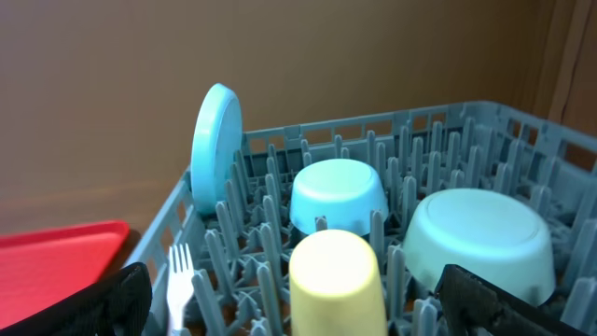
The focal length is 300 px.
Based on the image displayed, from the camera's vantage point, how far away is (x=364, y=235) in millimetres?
321

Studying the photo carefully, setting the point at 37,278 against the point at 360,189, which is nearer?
the point at 360,189

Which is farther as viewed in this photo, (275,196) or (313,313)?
(275,196)

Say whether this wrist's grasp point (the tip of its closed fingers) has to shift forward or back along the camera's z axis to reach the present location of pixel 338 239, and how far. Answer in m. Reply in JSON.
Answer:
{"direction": "forward", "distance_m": 0.111}

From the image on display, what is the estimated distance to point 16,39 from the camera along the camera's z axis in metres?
0.517

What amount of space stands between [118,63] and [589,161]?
0.725m

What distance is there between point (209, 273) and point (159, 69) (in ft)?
1.276

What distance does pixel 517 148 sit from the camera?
1.379 ft

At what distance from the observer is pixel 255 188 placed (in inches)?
19.21

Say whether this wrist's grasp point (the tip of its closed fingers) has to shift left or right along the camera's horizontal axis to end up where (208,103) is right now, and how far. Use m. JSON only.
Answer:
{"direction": "left", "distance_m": 0.102}

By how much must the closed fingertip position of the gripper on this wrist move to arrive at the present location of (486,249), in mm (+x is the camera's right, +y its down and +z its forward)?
(138, 25, 121)

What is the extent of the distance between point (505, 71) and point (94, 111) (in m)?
0.800

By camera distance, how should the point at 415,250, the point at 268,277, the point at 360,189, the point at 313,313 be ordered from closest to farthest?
the point at 313,313 → the point at 268,277 → the point at 415,250 → the point at 360,189

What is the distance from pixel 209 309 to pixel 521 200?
0.412 metres

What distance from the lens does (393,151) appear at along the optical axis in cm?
50.3

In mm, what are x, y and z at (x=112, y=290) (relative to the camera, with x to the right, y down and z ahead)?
(-46, 31, 75)

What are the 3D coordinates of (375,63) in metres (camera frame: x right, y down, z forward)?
(0.150, -0.195, 0.567)

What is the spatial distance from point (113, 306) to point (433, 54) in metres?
0.629

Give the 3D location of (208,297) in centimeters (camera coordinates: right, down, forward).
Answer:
(-6.9, 10.4, 24.0)

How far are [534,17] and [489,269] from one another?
0.571m

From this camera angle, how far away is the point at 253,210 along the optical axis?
0.452m

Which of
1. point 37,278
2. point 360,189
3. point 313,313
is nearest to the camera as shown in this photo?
point 313,313

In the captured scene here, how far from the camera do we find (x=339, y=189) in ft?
1.039

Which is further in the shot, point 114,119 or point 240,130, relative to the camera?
point 114,119

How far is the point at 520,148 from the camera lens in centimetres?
41.9

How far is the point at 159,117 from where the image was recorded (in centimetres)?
58.6

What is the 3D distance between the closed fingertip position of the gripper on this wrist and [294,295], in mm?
105
